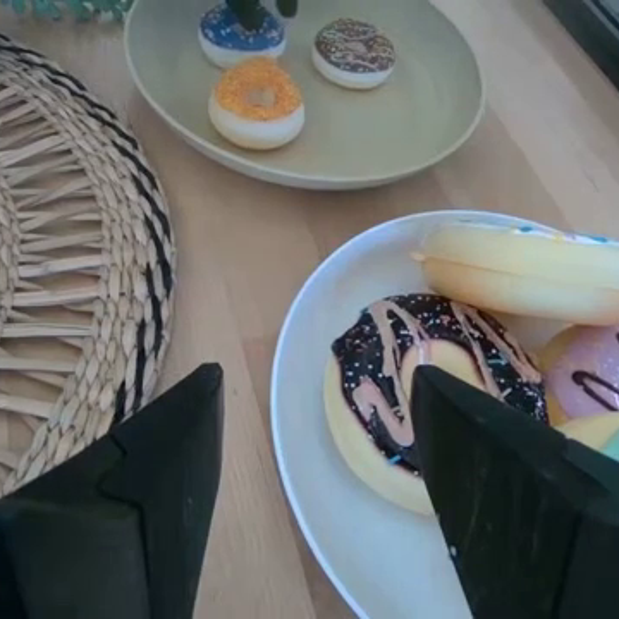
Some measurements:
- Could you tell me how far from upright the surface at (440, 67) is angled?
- 57 deg
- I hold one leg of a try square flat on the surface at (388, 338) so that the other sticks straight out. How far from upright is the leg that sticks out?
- 7 deg
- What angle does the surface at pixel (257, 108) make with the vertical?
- 84 deg
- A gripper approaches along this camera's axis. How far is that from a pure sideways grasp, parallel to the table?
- 57 deg
